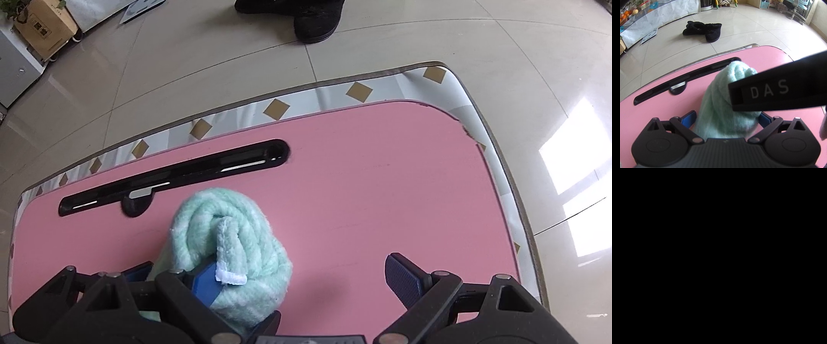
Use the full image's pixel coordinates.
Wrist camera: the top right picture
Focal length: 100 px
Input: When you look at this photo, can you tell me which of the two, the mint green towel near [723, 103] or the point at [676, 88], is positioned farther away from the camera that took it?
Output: point at [676, 88]
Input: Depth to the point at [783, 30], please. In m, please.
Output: 0.801
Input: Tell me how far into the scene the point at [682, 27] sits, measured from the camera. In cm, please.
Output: 80.1
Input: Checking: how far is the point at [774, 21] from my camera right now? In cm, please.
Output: 90.0
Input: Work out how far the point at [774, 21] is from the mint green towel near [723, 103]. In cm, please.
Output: 134.4
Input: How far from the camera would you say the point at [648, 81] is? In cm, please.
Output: 49.3
